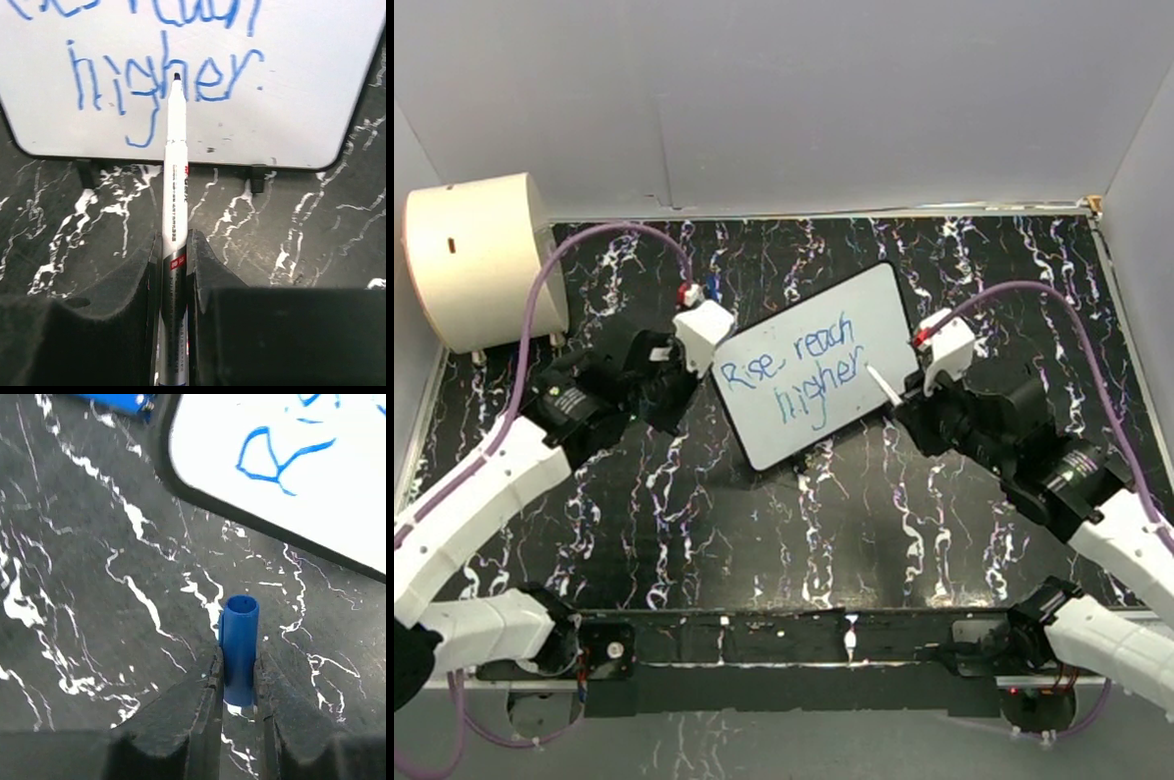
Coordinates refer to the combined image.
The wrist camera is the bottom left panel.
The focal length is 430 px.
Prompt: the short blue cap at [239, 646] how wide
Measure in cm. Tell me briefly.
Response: The estimated width of the short blue cap at [239, 646] is 1.1 cm.

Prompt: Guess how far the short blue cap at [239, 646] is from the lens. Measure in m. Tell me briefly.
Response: The camera is separated from the short blue cap at [239, 646] by 0.133 m.

